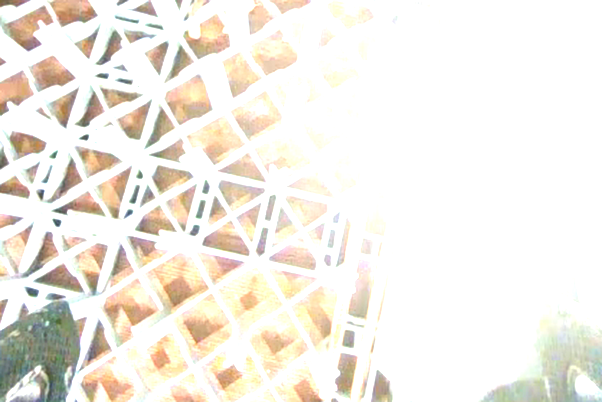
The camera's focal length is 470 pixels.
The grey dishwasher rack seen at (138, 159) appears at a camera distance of 34.6 cm.
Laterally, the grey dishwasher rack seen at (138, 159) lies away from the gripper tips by 12.7 cm to the left.
